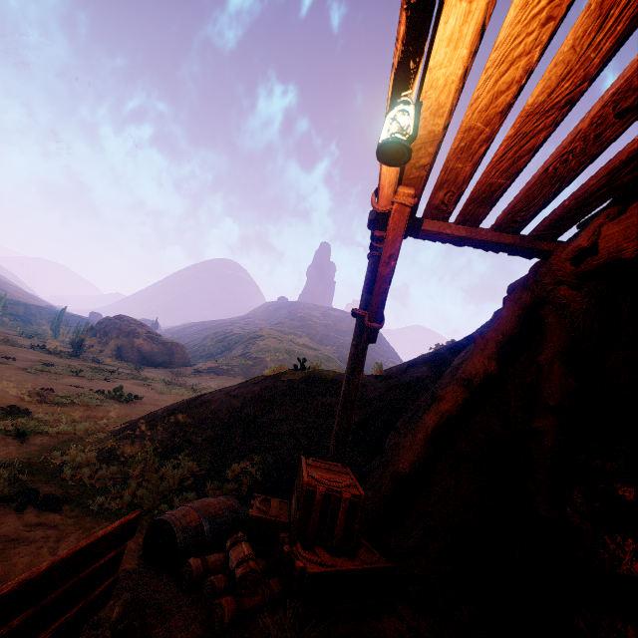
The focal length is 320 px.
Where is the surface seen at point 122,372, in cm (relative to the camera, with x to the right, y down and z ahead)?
(-1317, 357, 2134)

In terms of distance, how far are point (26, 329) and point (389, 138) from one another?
6754 cm

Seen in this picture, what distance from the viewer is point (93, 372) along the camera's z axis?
18875mm

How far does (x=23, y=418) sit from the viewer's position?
7934mm

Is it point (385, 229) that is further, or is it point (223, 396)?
point (223, 396)

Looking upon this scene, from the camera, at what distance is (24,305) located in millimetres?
63469

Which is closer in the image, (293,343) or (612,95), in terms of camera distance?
(612,95)

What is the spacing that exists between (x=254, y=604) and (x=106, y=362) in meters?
29.6

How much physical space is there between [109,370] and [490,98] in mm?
23946

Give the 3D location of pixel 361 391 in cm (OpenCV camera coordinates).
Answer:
(95, 162, 717)

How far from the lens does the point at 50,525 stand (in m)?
4.02

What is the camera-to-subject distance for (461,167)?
321 cm

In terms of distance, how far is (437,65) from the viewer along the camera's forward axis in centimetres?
231

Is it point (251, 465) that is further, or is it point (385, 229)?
point (251, 465)

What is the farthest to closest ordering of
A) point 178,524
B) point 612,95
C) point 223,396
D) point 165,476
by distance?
point 223,396
point 165,476
point 178,524
point 612,95

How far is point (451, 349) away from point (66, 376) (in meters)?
17.9

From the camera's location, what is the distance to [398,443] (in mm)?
4633

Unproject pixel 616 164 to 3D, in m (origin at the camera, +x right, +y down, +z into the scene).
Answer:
(2.53, -1.31, 2.72)

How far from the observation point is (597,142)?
2578 mm

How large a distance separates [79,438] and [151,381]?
1622 centimetres

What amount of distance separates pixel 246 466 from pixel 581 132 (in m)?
6.21

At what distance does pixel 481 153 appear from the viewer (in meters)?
2.98

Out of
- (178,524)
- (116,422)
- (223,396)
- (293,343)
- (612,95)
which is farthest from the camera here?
(293,343)
